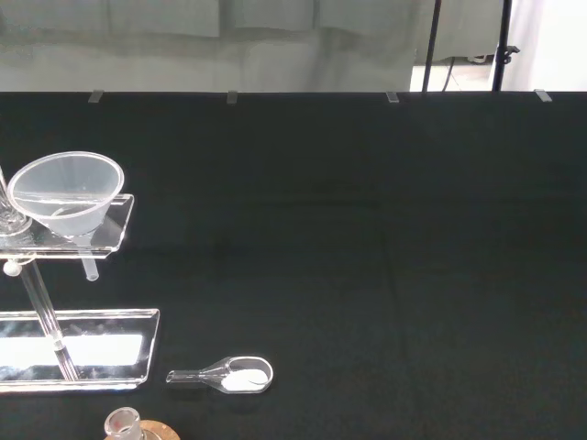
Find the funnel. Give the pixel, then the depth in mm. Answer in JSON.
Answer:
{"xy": [66, 192], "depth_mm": 496}

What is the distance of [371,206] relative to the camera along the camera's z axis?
79.3cm

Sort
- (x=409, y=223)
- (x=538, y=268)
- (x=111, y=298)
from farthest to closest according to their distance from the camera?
(x=409, y=223)
(x=538, y=268)
(x=111, y=298)

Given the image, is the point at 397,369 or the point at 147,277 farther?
the point at 147,277

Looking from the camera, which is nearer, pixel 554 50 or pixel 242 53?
pixel 554 50

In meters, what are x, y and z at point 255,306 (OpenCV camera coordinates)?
(-0.047, 0.099, 0.646)

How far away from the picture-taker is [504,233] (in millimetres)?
757

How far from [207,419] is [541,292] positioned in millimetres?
414

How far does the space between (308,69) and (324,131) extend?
0.531 meters

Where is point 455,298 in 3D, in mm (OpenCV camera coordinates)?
(188, 92, 665)

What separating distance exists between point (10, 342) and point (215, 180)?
13.88 inches

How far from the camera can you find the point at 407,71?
147.4 centimetres

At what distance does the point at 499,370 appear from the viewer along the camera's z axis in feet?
1.930

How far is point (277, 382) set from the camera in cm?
57.0

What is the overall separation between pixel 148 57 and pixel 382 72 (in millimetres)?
592

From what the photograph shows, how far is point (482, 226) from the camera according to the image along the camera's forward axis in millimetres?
766

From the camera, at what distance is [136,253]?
2.325 ft

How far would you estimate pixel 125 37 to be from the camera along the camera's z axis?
4.318 feet
